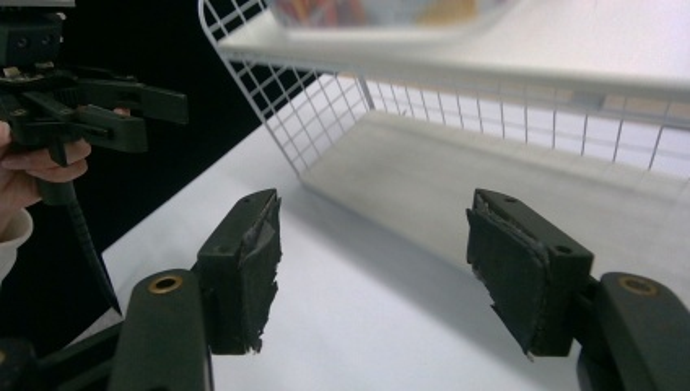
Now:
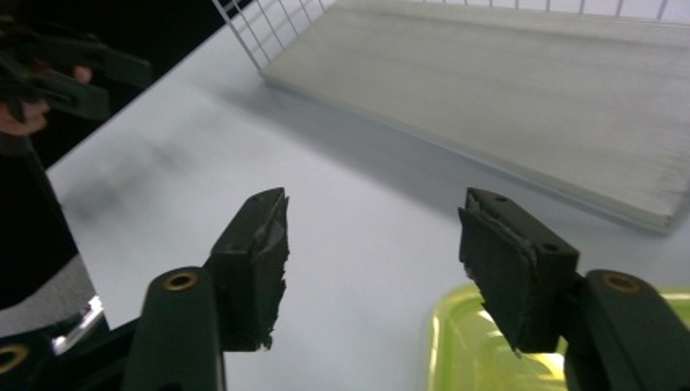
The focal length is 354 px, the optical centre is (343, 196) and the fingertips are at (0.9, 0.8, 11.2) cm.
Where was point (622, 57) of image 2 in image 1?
[620, 202]
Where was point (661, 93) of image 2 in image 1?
[656, 244]
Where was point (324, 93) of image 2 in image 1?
[358, 207]
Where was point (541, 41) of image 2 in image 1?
[549, 177]
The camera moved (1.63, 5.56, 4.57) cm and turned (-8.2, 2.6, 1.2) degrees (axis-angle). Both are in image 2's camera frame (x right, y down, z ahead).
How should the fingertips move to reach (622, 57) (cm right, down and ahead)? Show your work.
In image 1: (620, 202)
Lens distortion: small
Without the rotation = (620, 202) rotated by (8.2, -2.6, -1.2) degrees = (597, 146)
Shift in y = 146 - 57 = 89 px
Pixels from centre = 146 - 196 = -50 px
Depth = (focal length * move down - pixels from centre * move ahead) / shift = (354 * 5.56 - (-50) * 4.57) / 89 = (1968.24 - (-228.5)) / 89 = 2196.74 / 89 = 24.7 cm
Right of the camera ~ 19.7 cm
Down from the camera ~ -9.8 cm
From the fingertips = (right, down, depth) - fingertips = (19.7, -9.8, 24.7) - (0.9, 0.8, 11.2) = (18.8, -10.6, 13.5) cm
Between the fingers? no
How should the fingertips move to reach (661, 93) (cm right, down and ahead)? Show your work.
In image 1: (656, 244)
Lens distortion: small
Without the rotation = (656, 244) rotated by (8.2, -2.6, -1.2) degrees = (627, 186)
Shift in y = 186 - 93 = 93 px
Pixels from centre = 186 - 196 = -10 px
Depth = (focal length * move down - pixels from centre * move ahead) / shift = (354 * 5.56 - (-10) * 4.57) / 93 = (1968.24 - (-45.7)) / 93 = 2013.94 / 93 = 21.7 cm
Right of the camera ~ 19.7 cm
Down from the camera ~ -6.4 cm
From the fingertips = (right, down, depth) - fingertips = (19.7, -6.4, 21.7) - (0.9, 0.8, 11.2) = (18.8, -7.2, 10.5) cm
Between the fingers? no
